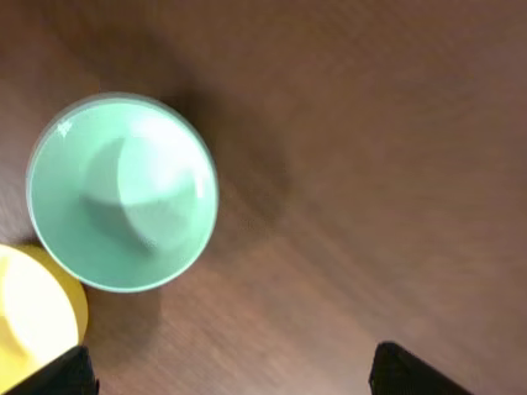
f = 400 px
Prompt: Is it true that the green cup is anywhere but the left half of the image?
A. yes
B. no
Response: B. no

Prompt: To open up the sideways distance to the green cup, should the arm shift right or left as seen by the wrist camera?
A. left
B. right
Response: B. right

